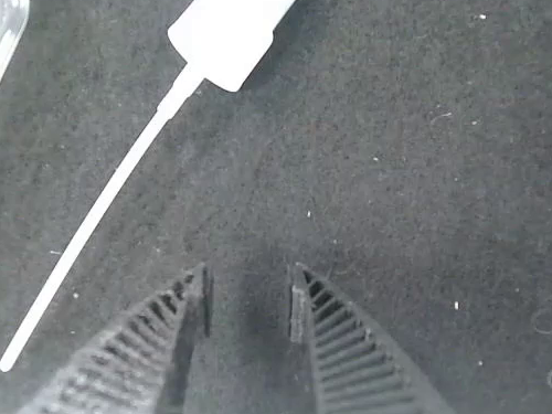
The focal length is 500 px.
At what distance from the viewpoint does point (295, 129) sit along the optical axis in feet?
0.455

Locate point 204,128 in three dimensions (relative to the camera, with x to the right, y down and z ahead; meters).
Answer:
(-0.020, -0.022, 0.140)

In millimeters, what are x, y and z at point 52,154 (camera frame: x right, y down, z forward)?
(-63, -15, 140)

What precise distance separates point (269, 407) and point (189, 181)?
64 millimetres

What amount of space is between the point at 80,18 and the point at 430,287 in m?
0.123

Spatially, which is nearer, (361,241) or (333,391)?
(333,391)

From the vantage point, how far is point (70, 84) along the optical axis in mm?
142

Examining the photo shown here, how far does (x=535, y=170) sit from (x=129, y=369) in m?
0.112

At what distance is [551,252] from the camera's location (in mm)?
133

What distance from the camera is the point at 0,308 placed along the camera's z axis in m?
0.138

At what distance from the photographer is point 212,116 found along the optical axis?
0.140 metres

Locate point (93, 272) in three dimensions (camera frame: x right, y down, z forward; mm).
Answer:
(-51, 18, 137)

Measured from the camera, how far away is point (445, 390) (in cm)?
13.0

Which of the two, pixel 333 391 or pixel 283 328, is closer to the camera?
pixel 333 391

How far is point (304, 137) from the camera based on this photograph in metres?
0.138

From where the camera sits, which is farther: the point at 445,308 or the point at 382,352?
the point at 445,308

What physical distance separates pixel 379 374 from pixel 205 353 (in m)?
0.056

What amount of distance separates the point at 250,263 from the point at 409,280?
42mm

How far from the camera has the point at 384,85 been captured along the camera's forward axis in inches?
5.46

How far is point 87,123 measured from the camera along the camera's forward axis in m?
0.140
